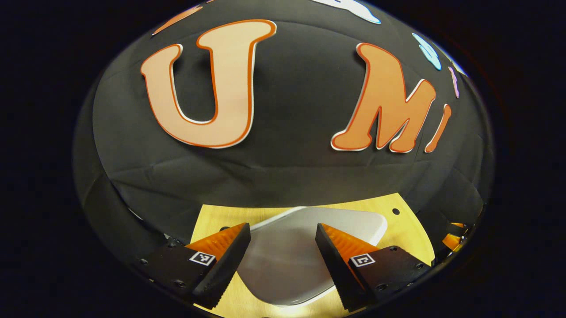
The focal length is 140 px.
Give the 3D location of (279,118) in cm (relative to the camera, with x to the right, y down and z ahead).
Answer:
(-0.7, -9.2, 24.7)

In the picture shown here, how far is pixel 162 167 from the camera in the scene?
0.30m

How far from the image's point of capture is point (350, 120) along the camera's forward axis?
260 millimetres

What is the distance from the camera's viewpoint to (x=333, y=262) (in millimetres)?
77

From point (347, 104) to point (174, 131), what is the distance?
0.37m

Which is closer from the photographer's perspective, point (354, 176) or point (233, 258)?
point (233, 258)

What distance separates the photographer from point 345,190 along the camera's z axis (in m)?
0.46

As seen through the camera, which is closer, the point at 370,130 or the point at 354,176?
the point at 370,130

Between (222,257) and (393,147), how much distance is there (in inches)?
18.15

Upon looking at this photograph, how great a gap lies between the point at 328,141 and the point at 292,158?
0.09m

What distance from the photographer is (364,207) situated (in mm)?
515

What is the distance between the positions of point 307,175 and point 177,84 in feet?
1.28

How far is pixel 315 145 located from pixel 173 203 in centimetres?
57.2

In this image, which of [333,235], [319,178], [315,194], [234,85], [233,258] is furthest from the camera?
[315,194]

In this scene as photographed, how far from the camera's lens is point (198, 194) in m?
0.41

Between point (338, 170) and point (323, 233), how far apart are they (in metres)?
0.28

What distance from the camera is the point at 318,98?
225mm

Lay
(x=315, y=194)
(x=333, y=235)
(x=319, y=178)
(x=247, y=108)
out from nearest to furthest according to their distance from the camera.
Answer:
(x=333, y=235), (x=247, y=108), (x=319, y=178), (x=315, y=194)

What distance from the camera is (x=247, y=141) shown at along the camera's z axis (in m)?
0.28

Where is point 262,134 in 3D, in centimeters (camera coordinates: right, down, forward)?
(-3.9, -6.4, 26.8)

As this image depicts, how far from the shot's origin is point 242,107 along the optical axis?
0.22 m

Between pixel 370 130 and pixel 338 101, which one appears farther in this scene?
pixel 370 130

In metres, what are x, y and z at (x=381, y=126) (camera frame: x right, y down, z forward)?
(0.234, -0.099, 0.268)
